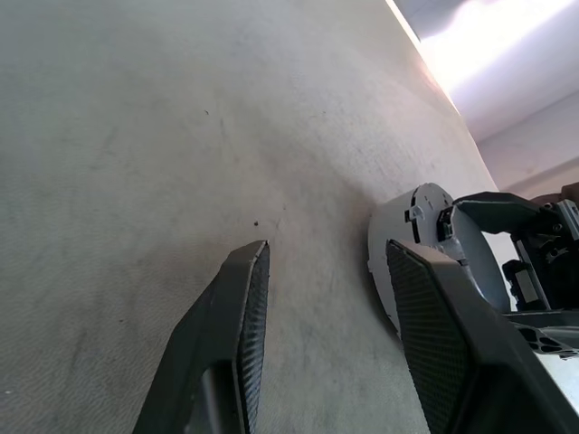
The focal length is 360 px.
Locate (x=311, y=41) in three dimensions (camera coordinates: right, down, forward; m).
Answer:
(0.013, -0.132, 0.277)

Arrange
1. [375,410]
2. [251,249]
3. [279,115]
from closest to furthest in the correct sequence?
[251,249]
[375,410]
[279,115]

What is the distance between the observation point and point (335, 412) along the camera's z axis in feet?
0.423

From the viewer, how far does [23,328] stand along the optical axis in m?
0.077

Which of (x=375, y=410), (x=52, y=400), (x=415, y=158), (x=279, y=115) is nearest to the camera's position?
(x=52, y=400)

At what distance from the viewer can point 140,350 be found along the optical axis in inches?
3.58

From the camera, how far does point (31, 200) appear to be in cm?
8.9

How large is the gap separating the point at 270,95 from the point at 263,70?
18 mm

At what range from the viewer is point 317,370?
0.431 ft

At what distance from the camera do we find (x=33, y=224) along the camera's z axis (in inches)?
3.42

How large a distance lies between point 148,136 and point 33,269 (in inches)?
2.33

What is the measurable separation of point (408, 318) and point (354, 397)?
0.069 meters

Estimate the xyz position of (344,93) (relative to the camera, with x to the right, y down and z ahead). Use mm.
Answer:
(39, -93, 282)

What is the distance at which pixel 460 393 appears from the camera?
6.2 centimetres

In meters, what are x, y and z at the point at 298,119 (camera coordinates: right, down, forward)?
(0.003, -0.054, 0.210)

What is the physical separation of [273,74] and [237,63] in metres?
0.030

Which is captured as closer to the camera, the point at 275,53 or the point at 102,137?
the point at 102,137

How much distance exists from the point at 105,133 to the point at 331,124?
158 mm

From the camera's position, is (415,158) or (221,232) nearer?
(221,232)

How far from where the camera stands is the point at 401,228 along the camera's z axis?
0.178 meters

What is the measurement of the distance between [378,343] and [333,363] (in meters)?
0.036

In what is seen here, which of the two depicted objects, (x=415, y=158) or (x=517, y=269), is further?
(x=415, y=158)

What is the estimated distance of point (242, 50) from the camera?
0.198 meters
